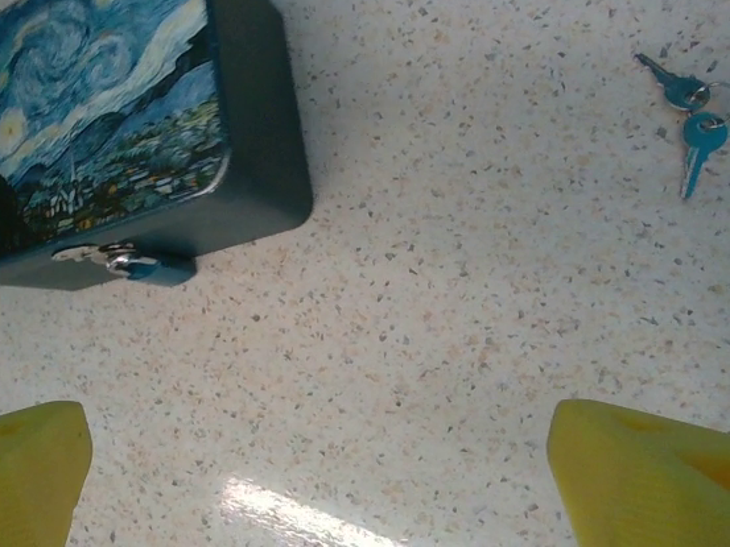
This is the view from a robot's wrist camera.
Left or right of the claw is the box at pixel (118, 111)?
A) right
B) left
B) left
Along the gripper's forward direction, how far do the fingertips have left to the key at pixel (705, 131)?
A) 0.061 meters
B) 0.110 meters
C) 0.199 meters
B) 0.110 meters
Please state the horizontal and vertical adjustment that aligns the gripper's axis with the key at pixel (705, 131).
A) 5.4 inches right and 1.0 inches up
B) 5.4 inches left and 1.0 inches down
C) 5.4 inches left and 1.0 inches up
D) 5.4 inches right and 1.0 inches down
A) 5.4 inches right and 1.0 inches up
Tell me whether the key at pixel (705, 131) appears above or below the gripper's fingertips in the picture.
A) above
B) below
A) above
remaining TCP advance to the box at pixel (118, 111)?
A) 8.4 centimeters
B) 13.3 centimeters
B) 13.3 centimeters
